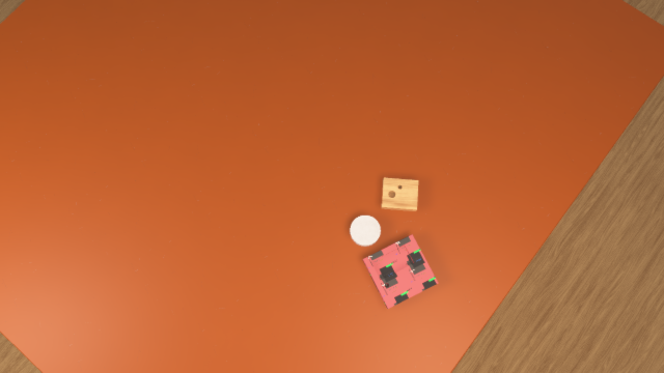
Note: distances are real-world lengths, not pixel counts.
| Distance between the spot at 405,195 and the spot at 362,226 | 9.3 centimeters |
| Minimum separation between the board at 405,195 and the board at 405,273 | 4.4 centimeters |
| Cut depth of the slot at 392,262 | 0.6 centimeters |
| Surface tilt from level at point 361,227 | 0 degrees |
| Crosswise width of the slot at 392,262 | 3.4 centimeters |
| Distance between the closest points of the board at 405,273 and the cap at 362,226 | 1.6 centimeters |
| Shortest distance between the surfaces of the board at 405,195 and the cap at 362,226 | 2.4 centimeters |
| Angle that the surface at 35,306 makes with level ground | 0 degrees |
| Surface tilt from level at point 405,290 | 0 degrees |
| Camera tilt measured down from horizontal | 76 degrees |
